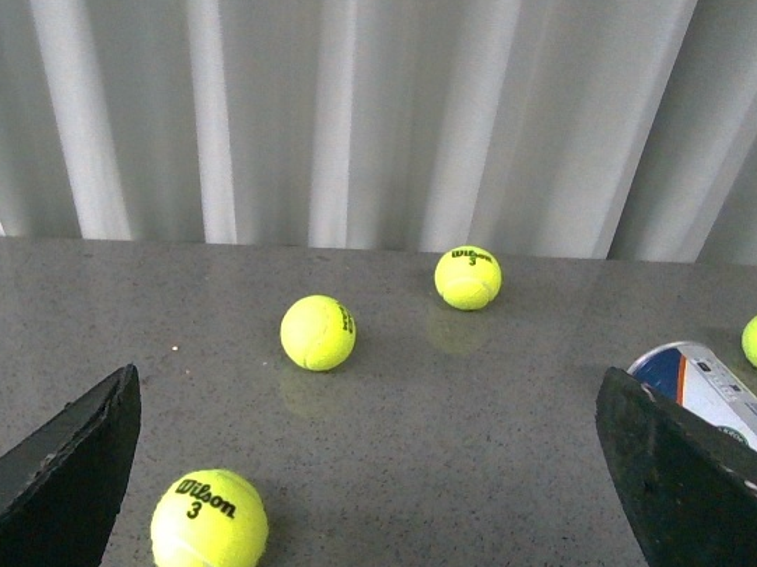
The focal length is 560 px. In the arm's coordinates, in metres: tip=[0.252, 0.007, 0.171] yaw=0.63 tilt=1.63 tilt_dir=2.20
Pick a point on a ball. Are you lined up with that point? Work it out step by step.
Ball: pixel (209, 522)
Spot straight below the gripper: below the picture
Offset right in the picture ~ -0.060 m
Offset up in the picture ~ 0.130 m
Picture right, in the arm's axes = (cos(yaw), sin(yaw)) = (cos(0.63), sin(0.63)) = (0.808, 0.589)
Picture up, in the arm's axes = (-sin(yaw), cos(yaw)) = (-0.589, 0.808)
Move = offset right * picture right + offset up * picture up = -0.060 * (0.808, 0.589) + 0.130 * (-0.589, 0.808) = (-0.125, 0.070) m
New position = tip + move = (0.252, 0.007) + (-0.125, 0.070) = (0.127, 0.077) m
Distance to move = sqrt((-0.125)**2 + 0.070**2) = 0.143 m
Lined up (within 0.02 m)? 0.143 >= 0.02, so no
